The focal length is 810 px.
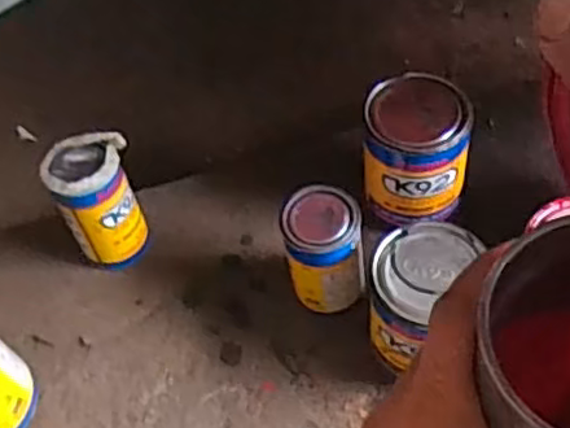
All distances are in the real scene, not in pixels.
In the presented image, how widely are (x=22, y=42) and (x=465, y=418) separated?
103.1cm

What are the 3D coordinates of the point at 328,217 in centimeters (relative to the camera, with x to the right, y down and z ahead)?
(3.9, 0.3, 73.4)

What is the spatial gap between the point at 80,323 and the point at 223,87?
0.513 metres

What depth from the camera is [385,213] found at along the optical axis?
0.850m

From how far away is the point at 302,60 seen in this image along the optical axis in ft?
4.065

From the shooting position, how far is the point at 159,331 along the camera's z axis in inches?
32.91

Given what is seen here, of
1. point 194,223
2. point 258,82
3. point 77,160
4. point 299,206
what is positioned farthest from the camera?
point 258,82

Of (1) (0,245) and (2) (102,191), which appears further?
(1) (0,245)

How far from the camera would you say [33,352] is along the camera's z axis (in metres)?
0.833

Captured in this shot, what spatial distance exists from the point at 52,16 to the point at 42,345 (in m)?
0.514

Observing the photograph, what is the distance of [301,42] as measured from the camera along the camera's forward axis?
4.034 feet

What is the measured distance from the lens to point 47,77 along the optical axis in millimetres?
1192

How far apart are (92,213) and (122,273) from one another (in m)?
0.104

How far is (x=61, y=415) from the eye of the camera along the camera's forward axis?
2.620 feet

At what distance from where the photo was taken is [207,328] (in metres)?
0.829

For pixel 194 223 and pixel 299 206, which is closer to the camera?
pixel 299 206

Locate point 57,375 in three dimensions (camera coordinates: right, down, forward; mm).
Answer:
(-229, 163, 822)

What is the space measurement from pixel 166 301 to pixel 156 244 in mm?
78

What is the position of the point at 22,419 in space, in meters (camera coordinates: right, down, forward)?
(-0.253, 0.199, 0.787)

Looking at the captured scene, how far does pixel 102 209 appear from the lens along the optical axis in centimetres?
80.7

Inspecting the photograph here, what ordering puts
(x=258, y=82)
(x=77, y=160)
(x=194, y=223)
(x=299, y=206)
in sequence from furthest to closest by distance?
(x=258, y=82)
(x=194, y=223)
(x=77, y=160)
(x=299, y=206)

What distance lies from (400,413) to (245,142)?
1.033 meters

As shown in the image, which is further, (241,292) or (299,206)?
(241,292)
